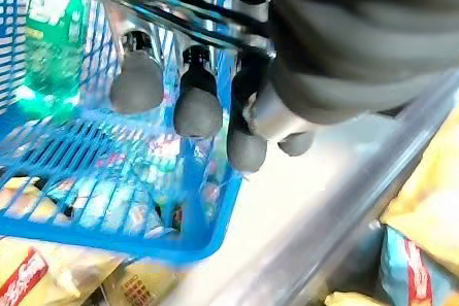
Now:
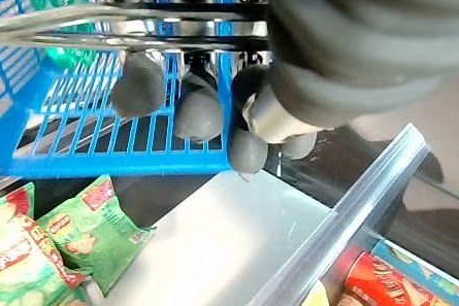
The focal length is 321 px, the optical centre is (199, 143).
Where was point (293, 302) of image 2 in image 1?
[442, 109]
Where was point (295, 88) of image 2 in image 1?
on the gripper
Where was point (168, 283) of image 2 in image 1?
[279, 190]
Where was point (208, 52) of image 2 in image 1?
on the gripper
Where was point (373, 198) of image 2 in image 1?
out of view
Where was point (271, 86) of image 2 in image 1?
on the gripper
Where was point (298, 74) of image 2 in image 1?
on the gripper
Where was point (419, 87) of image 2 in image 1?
on the gripper
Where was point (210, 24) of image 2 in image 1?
on the gripper
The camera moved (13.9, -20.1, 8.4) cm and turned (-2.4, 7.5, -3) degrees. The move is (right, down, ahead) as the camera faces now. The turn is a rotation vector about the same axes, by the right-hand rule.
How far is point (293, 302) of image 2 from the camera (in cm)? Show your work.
Match in image 1: (442, 109)
Lens distortion: small
Corrected for the turn = (442, 109) rotated by (2.4, -7.5, 3) degrees = (384, 109)
Shift in y = 109 - 302 = -193 px
Pixels from centre = 109 - 143 = -34 px
Depth = (focal length * move down - pixels from centre * move ahead) / shift = (321 * (-20.1) - (-34) * 8.4) / (-193) = (-6452.1 - (-285.6)) / (-193) = -6166.5 / (-193) = 32.0 cm
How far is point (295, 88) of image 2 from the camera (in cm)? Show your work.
Match in image 1: it moves with the camera, so can't triangulate
Depth by eye ~ 7.7 cm
